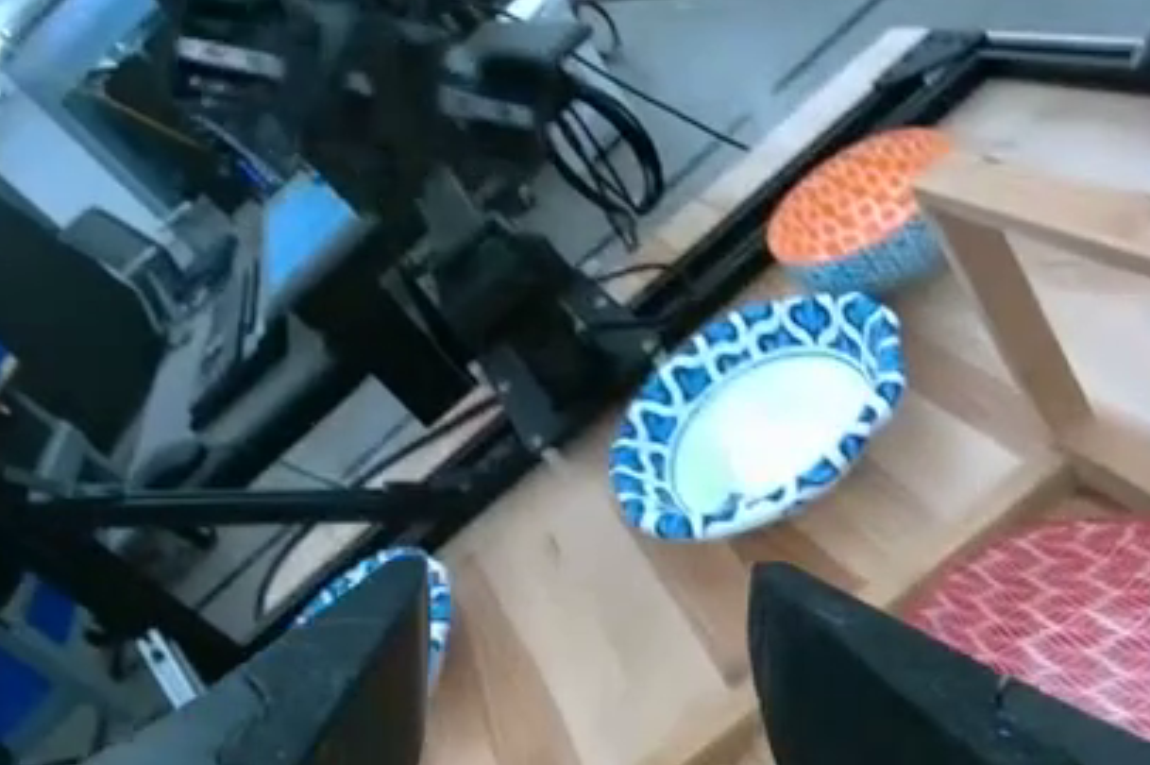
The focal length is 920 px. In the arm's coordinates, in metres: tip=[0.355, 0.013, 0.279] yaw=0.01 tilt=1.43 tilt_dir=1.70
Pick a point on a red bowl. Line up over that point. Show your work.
Red bowl: pixel (1123, 647)
Spot straight below the gripper: below the image
Error right in the image ≈ 0.054 m
Error up in the image ≈ 0.124 m
Image right, in the arm's axes = (cos(yaw), sin(yaw)) = (cos(0.01), sin(0.01)) = (1.000, 0.010)
Image up, in the arm's axes = (-sin(yaw), cos(yaw)) = (-0.010, 1.000)
Move = error right * image right + error up * image up = 0.054 * (1.000, 0.010) + 0.124 * (-0.010, 1.000) = (0.053, 0.125) m
Target = tip + move = (0.355, 0.013) + (0.053, 0.125) = (0.408, 0.138) m
Length of the move = sqrt(0.053^2 + 0.125^2) = 0.136 m
Lined up before moving (within 0.02 m)? 0.136 >= 0.02, so no
